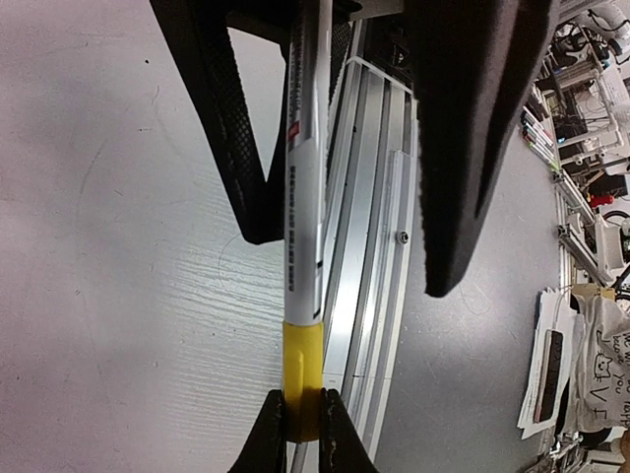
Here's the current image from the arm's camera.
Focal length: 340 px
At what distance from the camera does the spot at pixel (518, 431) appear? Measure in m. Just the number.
0.362

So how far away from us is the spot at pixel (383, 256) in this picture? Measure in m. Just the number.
0.275

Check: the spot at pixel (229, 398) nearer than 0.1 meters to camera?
no

